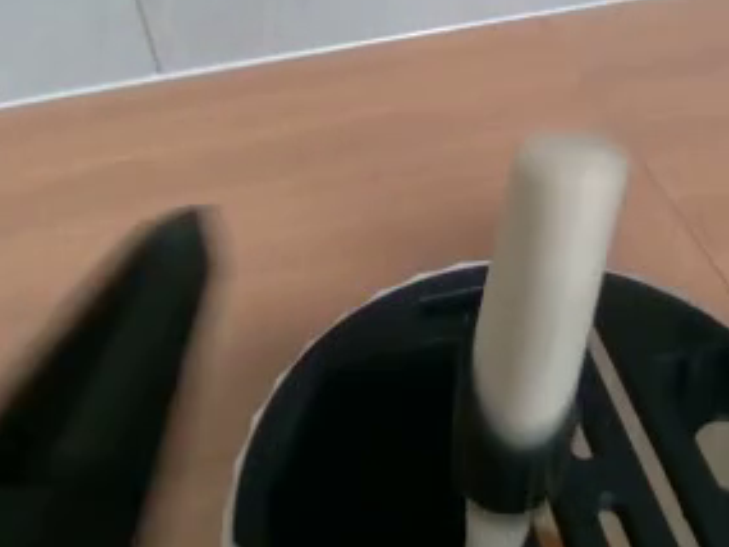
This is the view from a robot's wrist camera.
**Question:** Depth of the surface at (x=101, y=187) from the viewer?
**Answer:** About 58.4 centimetres.

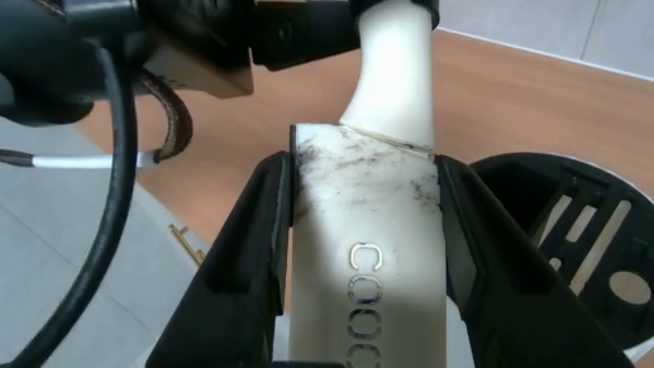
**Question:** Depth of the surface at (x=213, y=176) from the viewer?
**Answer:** About 66.5 centimetres.

